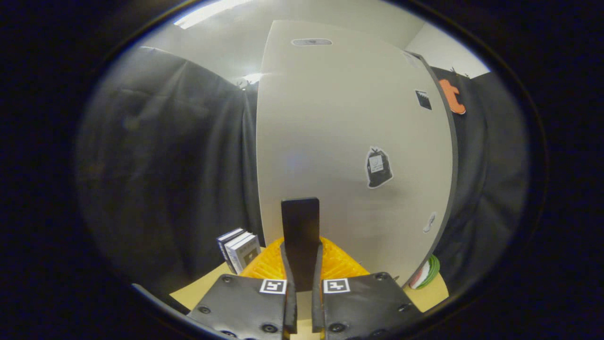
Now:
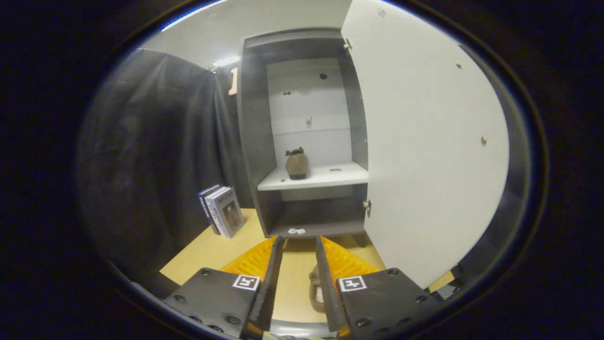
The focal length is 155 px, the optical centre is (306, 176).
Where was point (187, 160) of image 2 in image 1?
[206, 194]
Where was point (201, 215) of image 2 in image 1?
[218, 253]
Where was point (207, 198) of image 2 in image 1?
[227, 246]
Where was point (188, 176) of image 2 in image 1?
[207, 212]
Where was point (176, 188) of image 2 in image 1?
[191, 224]
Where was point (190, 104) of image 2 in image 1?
[213, 127]
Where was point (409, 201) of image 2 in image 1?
out of view
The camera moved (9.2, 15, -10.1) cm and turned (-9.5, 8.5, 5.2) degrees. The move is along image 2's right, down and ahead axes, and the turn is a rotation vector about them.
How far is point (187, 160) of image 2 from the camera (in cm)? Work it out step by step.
In image 1: (206, 194)
Lens distortion: too large to triangulate
Depth ≈ 68.9 cm
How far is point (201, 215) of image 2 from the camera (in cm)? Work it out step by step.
In image 1: (218, 253)
Lens distortion: too large to triangulate
Depth ≈ 74.2 cm
